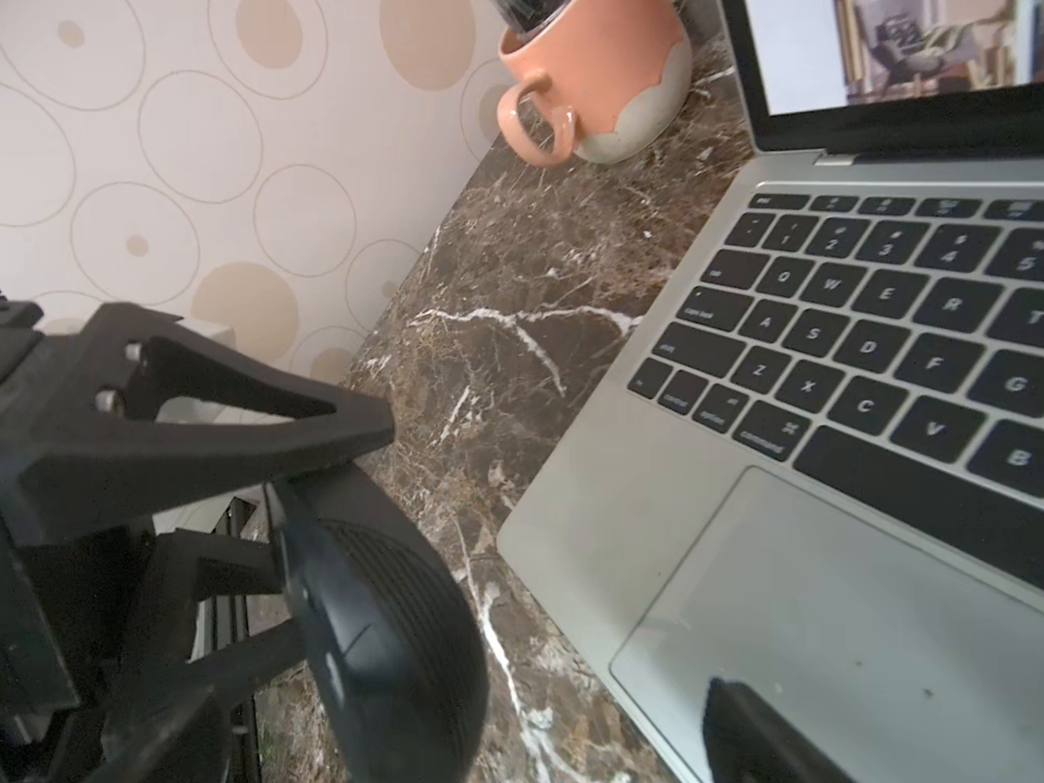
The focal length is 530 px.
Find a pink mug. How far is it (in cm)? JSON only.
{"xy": [603, 67], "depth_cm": 29.0}
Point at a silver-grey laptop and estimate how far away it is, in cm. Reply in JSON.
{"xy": [875, 496], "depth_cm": 15.3}
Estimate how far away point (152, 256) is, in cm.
50.3
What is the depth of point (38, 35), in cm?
42.3
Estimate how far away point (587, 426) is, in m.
0.248
